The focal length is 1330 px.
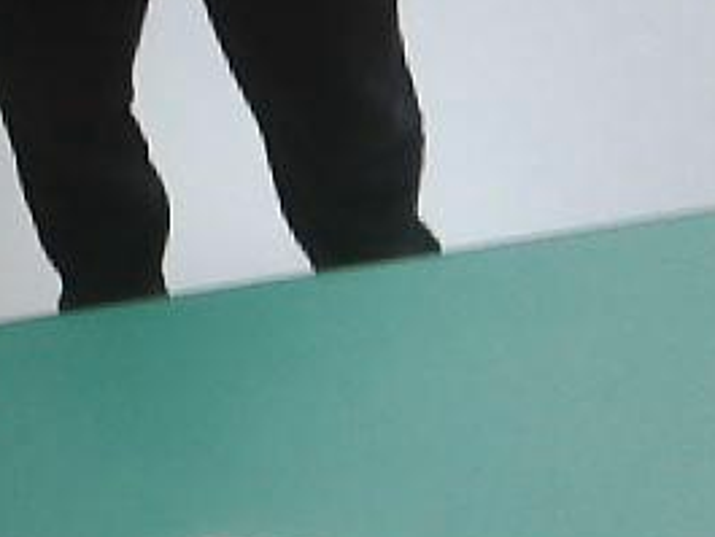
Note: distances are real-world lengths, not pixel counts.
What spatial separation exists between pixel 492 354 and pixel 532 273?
0.06 metres

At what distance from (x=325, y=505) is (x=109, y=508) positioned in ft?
0.31

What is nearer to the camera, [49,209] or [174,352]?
[174,352]

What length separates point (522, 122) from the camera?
6.916 ft

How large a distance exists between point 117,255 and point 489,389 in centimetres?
85.7

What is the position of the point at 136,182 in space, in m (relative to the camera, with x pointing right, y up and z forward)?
(-0.231, 0.092, 1.388)

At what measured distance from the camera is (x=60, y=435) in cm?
59.9

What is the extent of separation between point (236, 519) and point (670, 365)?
231 millimetres

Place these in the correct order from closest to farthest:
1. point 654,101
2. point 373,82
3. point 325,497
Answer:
1. point 325,497
2. point 373,82
3. point 654,101

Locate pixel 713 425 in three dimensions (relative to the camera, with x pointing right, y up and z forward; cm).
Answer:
(16.3, -7.3, 64.7)

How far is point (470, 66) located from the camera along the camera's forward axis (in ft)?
7.20

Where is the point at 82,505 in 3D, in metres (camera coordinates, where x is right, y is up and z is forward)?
(-0.120, -0.105, 0.572)

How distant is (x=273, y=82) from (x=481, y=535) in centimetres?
69.5

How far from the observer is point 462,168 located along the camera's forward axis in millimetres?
2014

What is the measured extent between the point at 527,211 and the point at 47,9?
0.96 meters

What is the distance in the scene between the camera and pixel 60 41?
3.904 ft

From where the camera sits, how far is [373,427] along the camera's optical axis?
62.4 cm

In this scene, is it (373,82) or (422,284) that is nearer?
(422,284)

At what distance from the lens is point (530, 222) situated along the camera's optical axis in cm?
194.5

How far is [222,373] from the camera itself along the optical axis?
63.7cm

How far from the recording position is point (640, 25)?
7.626ft

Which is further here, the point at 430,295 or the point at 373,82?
the point at 373,82

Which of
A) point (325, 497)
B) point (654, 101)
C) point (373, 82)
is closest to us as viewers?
point (325, 497)
